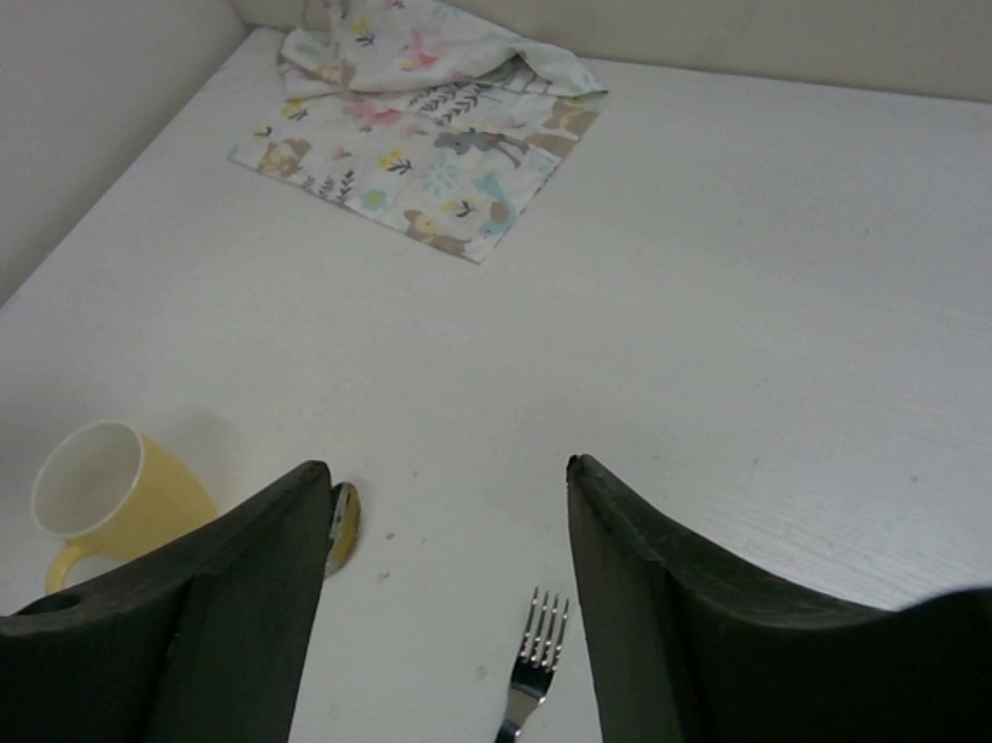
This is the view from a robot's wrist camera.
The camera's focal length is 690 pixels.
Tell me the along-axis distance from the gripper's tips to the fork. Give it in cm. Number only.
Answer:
5.0
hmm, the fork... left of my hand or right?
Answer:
right
